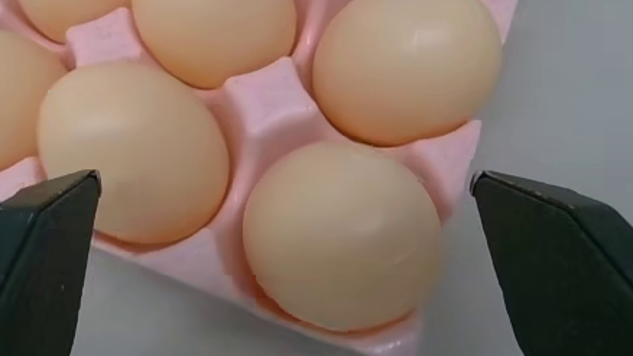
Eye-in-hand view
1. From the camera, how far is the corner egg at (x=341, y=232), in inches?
4.0 in.
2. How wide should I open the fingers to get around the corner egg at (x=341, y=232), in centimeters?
I'd put it at 3.8 cm.
